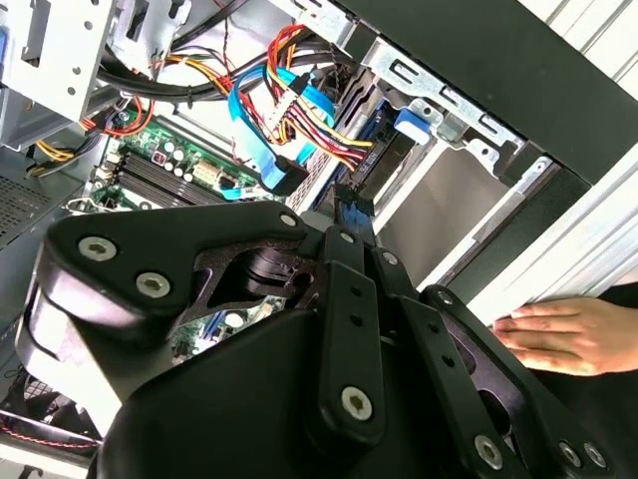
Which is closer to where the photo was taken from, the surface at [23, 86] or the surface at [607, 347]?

the surface at [23, 86]

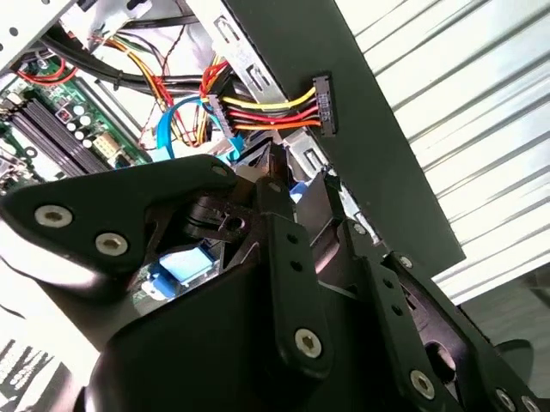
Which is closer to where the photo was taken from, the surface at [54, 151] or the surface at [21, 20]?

the surface at [21, 20]

